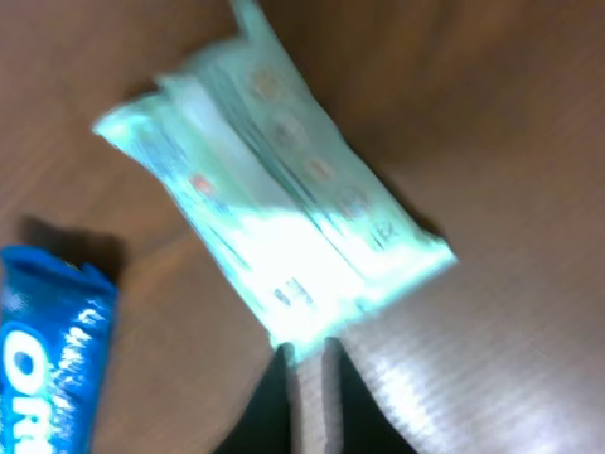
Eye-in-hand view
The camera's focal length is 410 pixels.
Point x=479, y=69 vs point x=107, y=98, which is nearer the lens? Tell me briefly.
Answer: That would be point x=479, y=69.
Can you tell if point x=522, y=280 is more than 32 cm away from the camera?
Answer: no
In this picture, how far from the camera is point x=345, y=317? Tell me briefly.
Answer: 18 cm.
What's the distance to point x=216, y=211 from the camera position? Tell me briefly.
Answer: 17 cm or so.
Tell me how far it is between point x=216, y=211 and point x=345, y=317. Tell me briefly.
Answer: Estimated: 7 cm.
Work out how far point x=264, y=43 is from the camera's viewpoint. Tell me briefly.
Answer: I'd say 17 cm.
distance camera point x=296, y=325
Tell me briefly.
Answer: 18 cm from the camera.
